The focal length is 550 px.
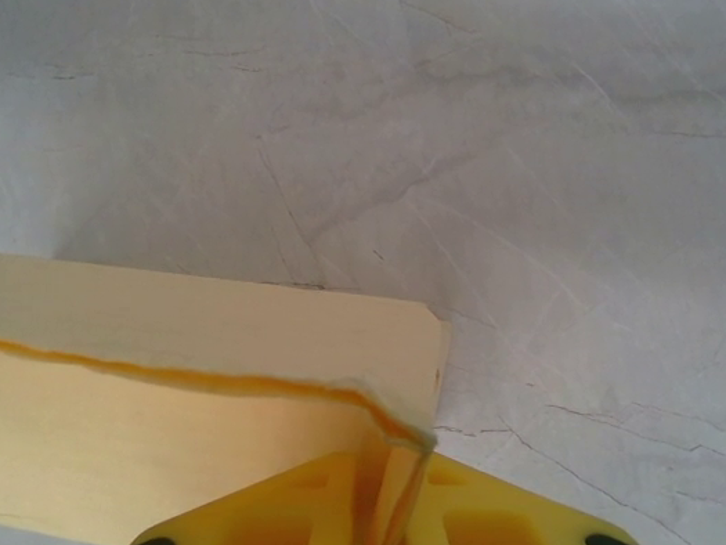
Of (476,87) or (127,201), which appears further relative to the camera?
(127,201)

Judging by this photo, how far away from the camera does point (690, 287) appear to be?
0.177 meters

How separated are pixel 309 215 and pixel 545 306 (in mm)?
88

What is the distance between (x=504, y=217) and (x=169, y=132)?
125 mm

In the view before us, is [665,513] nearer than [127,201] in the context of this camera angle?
Yes

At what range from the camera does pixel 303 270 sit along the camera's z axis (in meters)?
0.196

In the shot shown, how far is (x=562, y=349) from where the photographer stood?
18.4 centimetres

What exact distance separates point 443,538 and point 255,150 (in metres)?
0.160

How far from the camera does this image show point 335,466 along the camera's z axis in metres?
0.082

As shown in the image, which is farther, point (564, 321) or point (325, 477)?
point (564, 321)

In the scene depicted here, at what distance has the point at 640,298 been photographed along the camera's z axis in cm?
17.9

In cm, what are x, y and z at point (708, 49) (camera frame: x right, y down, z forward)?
(11.1, -7.2, 17.2)

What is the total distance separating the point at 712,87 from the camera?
0.172 metres

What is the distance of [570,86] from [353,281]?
0.322 feet

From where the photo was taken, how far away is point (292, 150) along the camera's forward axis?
0.194 metres

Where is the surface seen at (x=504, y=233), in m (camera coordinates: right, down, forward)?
(0.048, -0.013, 0.185)

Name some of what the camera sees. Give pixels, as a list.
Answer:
- box wall (140,397)

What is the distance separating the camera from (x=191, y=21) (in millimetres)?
197
